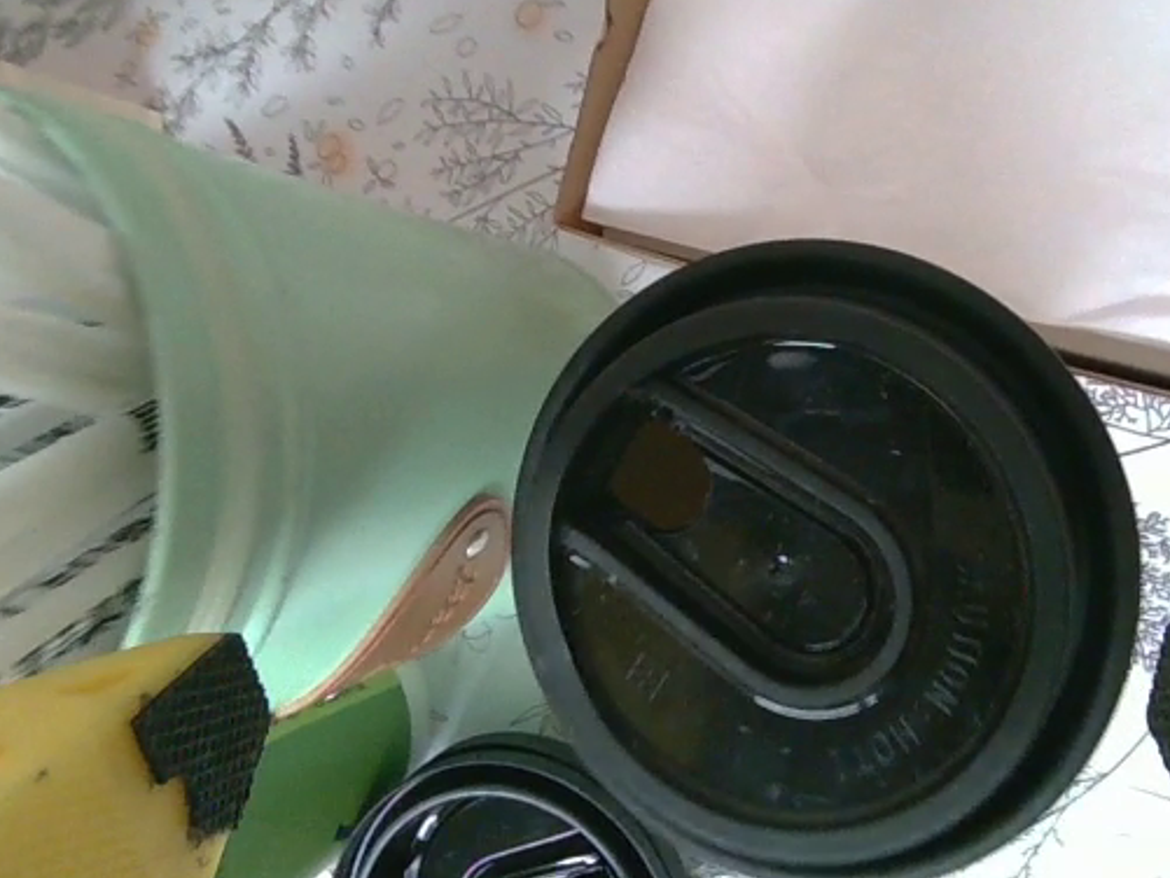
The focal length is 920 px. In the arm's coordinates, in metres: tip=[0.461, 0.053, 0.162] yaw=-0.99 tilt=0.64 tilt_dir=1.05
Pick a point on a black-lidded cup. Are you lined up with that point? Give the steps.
Black-lidded cup: at (820, 547)
Where the gripper would land if lowered straight down: (769, 623)
Gap right in the image ≈ 0.007 m
Gap up in the image ≈ 0.010 m
Image right, in the arm's axes = (cos(yaw), sin(yaw)) = (cos(-0.99), sin(-0.99)) = (0.549, -0.836)
Image up, in the arm's axes = (-sin(yaw), cos(yaw)) = (0.836, 0.549)
Move = gap right · image right + gap up · image up = 0.007 · (0.549, -0.836) + 0.010 · (0.836, 0.549) = (0.012, 0.000) m
New position = tip + move = (0.461, 0.053) + (0.012, 0.000) = (0.473, 0.053) m
Length of the move = √(0.012² + 0.000²) = 0.012 m
Lined up (within 0.02 m)? 0.012 < 0.02, so yes
